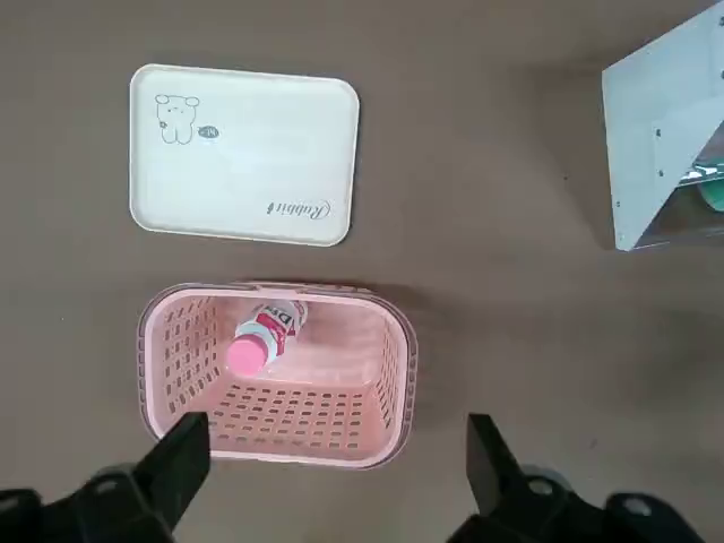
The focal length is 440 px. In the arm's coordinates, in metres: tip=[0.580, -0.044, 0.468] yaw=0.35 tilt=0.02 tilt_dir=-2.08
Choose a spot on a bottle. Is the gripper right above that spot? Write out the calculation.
Bottle: pixel (275, 322)
Going straight down, the gripper lands at: (369, 266)
Error right in the image ≈ -0.101 m
Error up in the image ≈ -0.045 m
Image right, in the arm's axes = (cos(yaw), sin(yaw)) = (cos(0.35), sin(0.35)) = (0.939, 0.343)
Image up, in the arm's axes = (-sin(yaw), cos(yaw)) = (-0.343, 0.939)
Move = error right × image right + error up × image up = -0.101 × (0.939, 0.343) + (-0.045) × (-0.343, 0.939) = (-0.079, -0.077) m
Target = tip + move = (0.580, -0.044) + (-0.079, -0.077) = (0.501, -0.121) m
Distance to move = √((-0.079)² + (-0.077)²) = 0.110 m
Lined up (within 0.02 m)? 0.110 ≥ 0.02, so no
